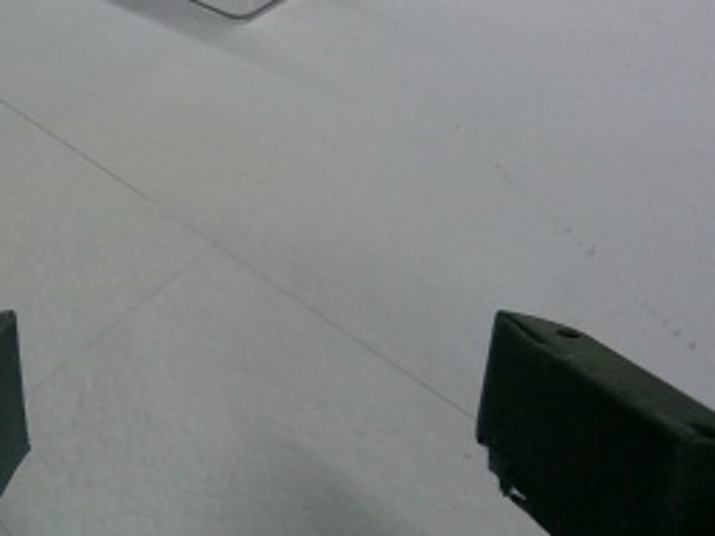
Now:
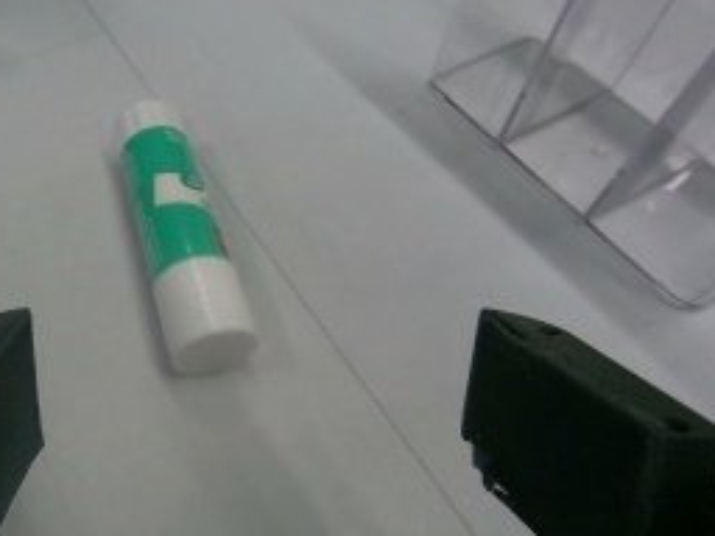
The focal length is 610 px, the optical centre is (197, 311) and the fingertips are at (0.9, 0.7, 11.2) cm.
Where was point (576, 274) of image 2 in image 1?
[168, 20]
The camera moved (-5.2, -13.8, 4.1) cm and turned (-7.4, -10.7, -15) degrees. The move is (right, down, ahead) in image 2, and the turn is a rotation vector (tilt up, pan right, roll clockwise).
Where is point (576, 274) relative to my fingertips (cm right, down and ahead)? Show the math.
Match in image 1: (168, 20)
Lens distortion: small
With the camera's turn undone = (168, 20) rotated by (7.4, 10.7, 15) degrees = (379, -72)
Shift in y = -72 - 274 = -346 px
Pixels from centre = -72 - 311 = -383 px
Depth = (focal length × move down - pixels from centre × move ahead) / shift = (610 × (-13.8) - (-383) × 4.1) / (-346) = (-8418 - (-1570.3)) / (-346) = -6847.7 / (-346) = 19.8 cm
Right of the camera = (x - centre x) × depth / focal length = (576 - 197) × 19.8 / 610 = 12.3 cm
Down from the camera = (y - centre y) × depth / focal length = (274 - 311) × 19.8 / 610 = -1.2 cm
From the fingertips = (right, down, depth) - fingertips = (12.3, -1.2, 19.8) - (0.9, 0.7, 11.2) = (11.4, -1.9, 8.6) cm
Between the fingers? no
